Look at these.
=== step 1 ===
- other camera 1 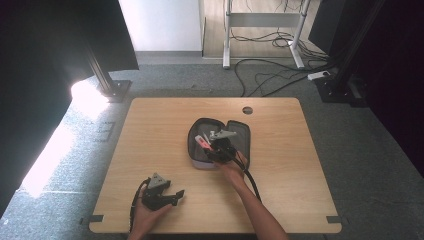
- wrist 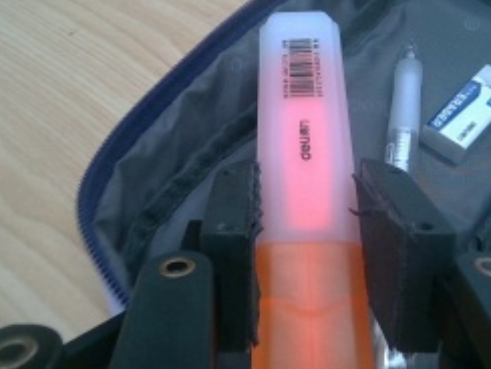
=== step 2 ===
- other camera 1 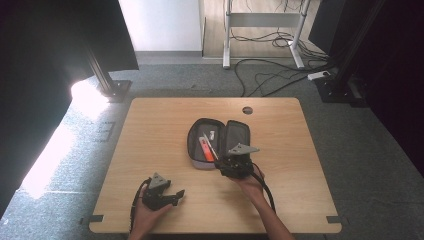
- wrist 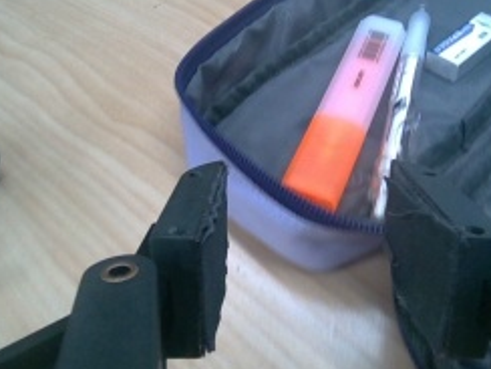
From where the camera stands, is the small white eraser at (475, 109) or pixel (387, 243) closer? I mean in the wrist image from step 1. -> Pixel (387, 243).
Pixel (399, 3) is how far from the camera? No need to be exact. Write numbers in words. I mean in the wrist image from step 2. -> Twenty-four centimetres.
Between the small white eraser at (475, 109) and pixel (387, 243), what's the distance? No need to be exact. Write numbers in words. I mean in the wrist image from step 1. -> Eleven centimetres.
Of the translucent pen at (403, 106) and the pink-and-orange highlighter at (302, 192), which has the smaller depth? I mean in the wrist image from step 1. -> The pink-and-orange highlighter.
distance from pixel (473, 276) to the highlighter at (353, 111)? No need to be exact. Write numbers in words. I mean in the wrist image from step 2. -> Thirteen centimetres.
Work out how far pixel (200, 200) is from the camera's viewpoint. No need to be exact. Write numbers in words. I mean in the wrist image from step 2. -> Eight centimetres.
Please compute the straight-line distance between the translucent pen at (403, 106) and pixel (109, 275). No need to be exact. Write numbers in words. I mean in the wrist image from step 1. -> Twelve centimetres.
